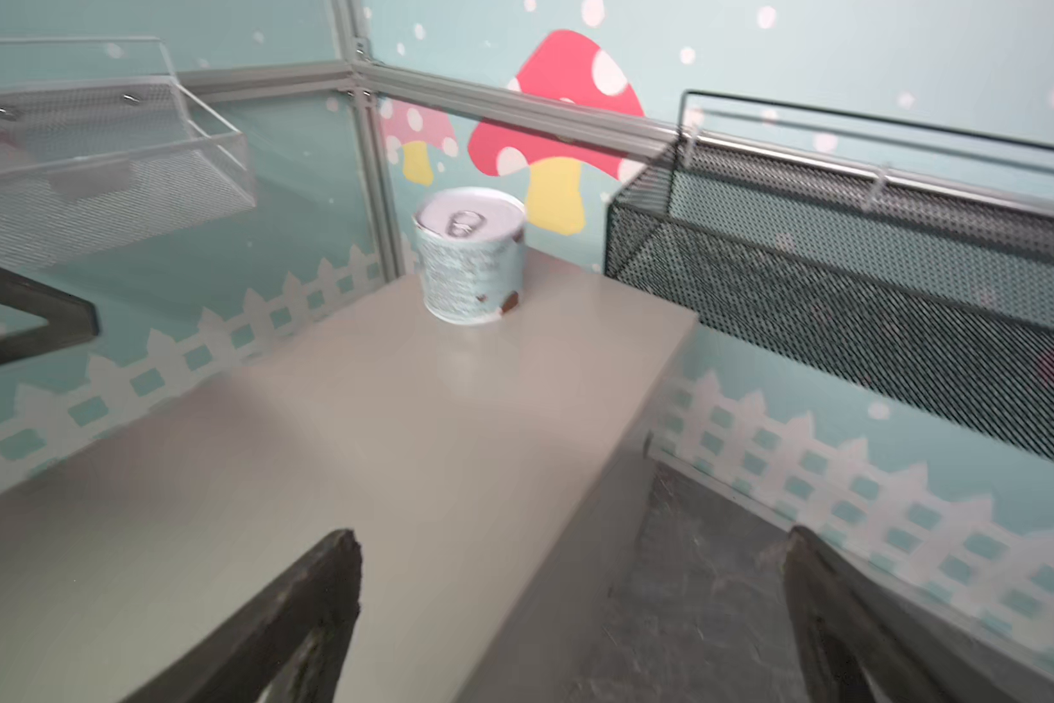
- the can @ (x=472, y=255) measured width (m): 0.068
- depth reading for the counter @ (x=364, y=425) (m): 0.227
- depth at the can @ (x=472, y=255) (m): 0.268
